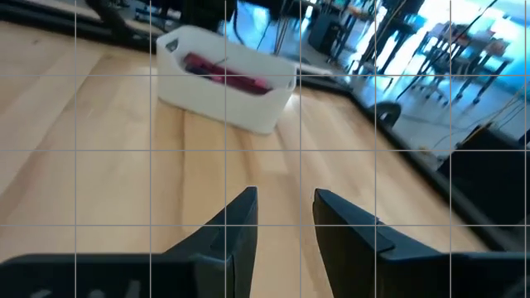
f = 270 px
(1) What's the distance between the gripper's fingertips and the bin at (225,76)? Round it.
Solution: From the end effector fingertips to the bin at (225,76) it is 38cm.
